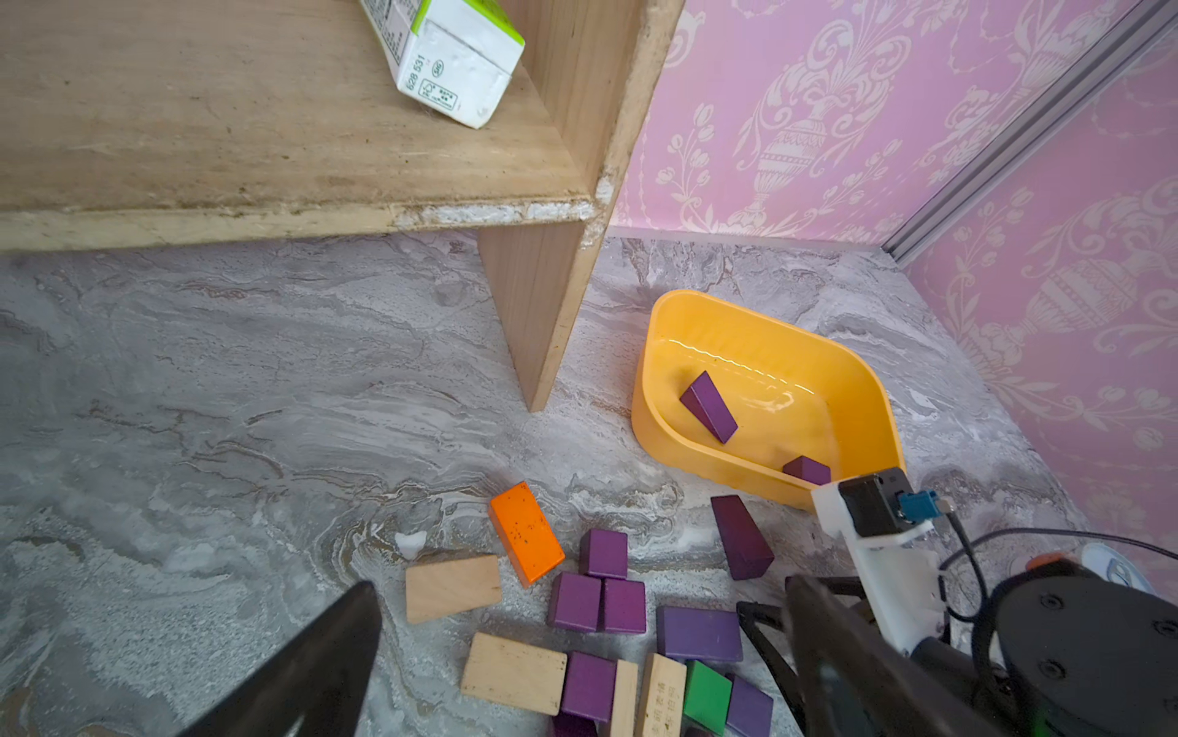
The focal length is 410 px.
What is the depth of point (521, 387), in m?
0.380
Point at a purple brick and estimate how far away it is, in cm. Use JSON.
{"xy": [701, 397], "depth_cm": 40.1}
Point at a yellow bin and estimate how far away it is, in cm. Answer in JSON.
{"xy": [804, 395], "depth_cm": 46.0}
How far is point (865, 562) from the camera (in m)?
0.238
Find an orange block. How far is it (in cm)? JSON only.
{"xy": [517, 518], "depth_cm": 29.5}
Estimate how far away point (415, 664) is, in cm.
26.1
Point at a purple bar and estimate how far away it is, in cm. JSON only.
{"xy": [697, 633], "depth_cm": 29.8}
